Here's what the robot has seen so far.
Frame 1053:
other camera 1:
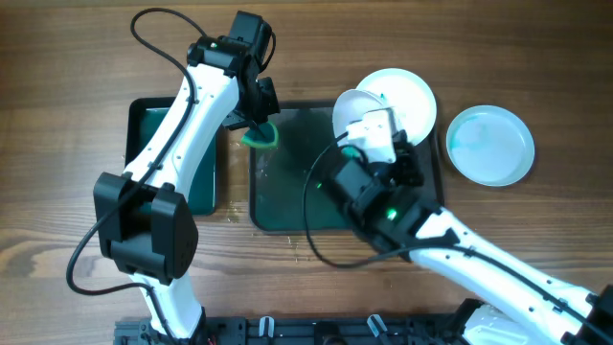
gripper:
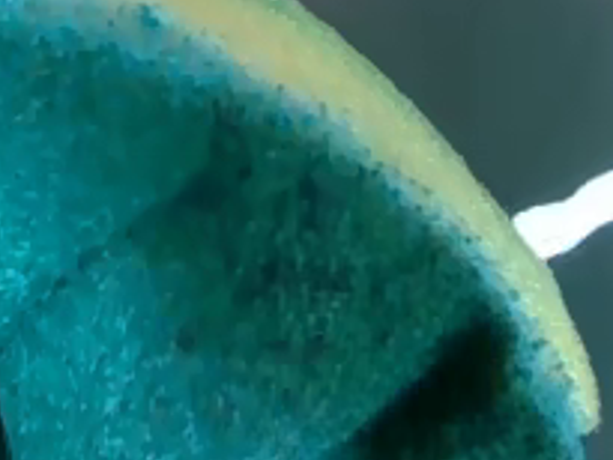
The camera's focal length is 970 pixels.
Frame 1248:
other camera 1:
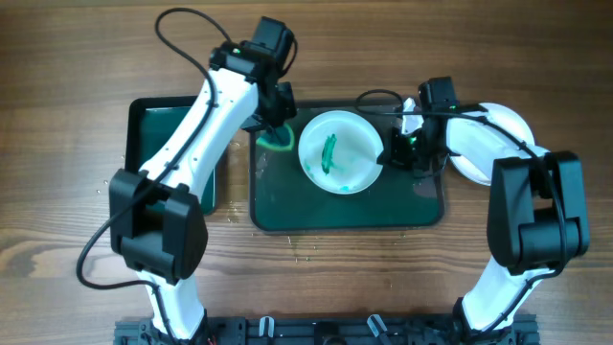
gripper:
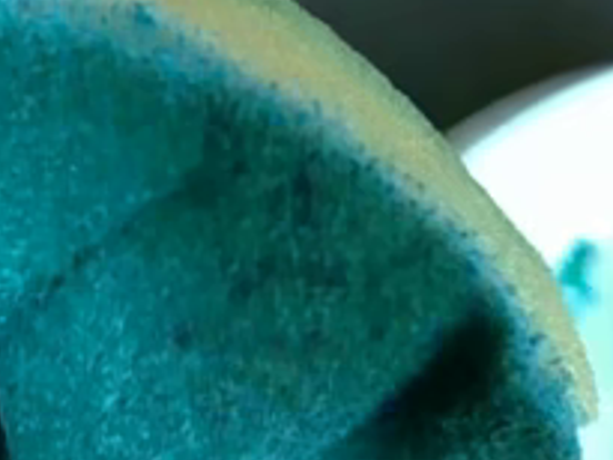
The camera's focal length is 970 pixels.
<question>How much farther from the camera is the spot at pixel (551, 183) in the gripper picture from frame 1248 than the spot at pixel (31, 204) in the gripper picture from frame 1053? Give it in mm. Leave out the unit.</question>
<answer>156</answer>
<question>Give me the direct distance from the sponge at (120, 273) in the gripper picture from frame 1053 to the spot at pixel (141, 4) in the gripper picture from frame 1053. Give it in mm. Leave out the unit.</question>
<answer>21</answer>
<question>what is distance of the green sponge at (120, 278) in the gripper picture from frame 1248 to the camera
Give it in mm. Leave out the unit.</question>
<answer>69</answer>
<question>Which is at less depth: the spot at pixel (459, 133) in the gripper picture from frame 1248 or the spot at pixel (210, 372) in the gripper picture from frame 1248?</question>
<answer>spot at pixel (210, 372) in the gripper picture from frame 1248</answer>
